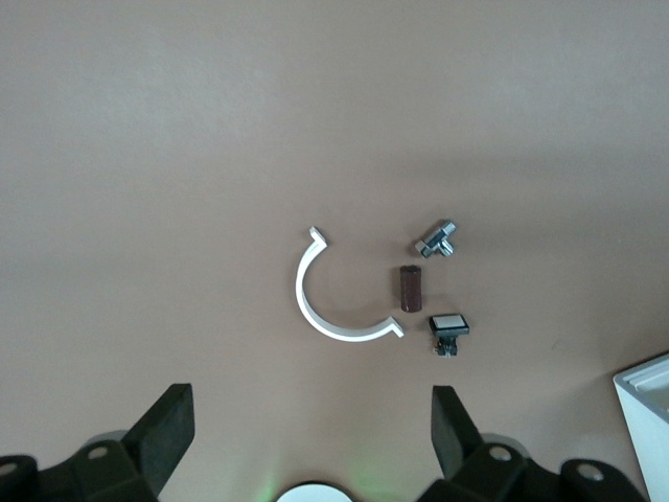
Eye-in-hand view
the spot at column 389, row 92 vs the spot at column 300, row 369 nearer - the spot at column 389, row 92
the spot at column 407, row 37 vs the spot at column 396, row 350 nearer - the spot at column 407, row 37
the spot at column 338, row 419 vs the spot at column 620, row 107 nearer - the spot at column 620, row 107
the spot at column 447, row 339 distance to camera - 589 millimetres
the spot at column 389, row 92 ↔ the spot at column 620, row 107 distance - 299 millimetres
